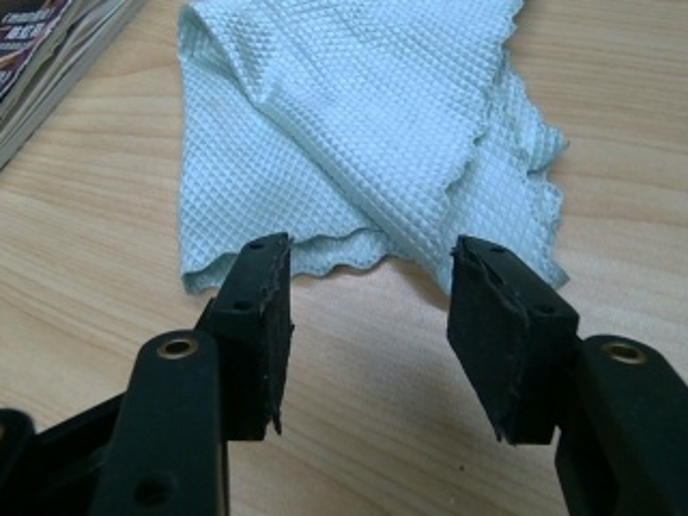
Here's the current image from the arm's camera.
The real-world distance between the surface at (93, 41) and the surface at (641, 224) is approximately 0.221 m.
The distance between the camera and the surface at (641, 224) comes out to 0.139 m.
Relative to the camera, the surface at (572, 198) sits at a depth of 0.146 m.
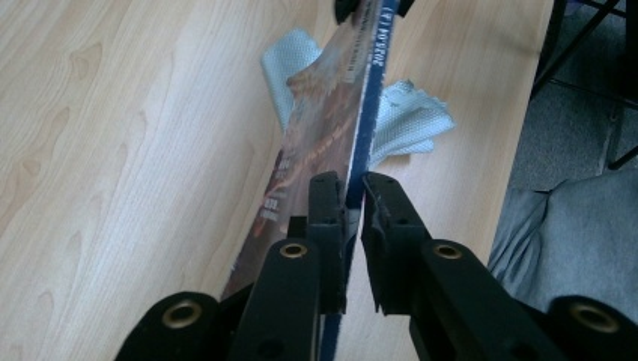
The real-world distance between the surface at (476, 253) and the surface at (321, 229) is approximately 0.297 m.
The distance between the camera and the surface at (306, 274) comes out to 0.065 m.
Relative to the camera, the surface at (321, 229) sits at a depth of 0.079 m.
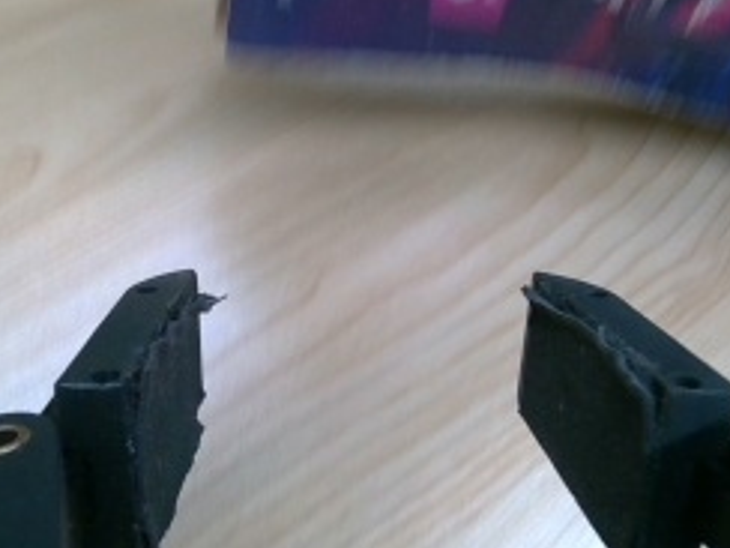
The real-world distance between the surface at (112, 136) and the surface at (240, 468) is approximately 0.123 m.
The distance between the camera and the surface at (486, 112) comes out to 0.261 m.
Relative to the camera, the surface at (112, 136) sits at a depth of 0.220 m.
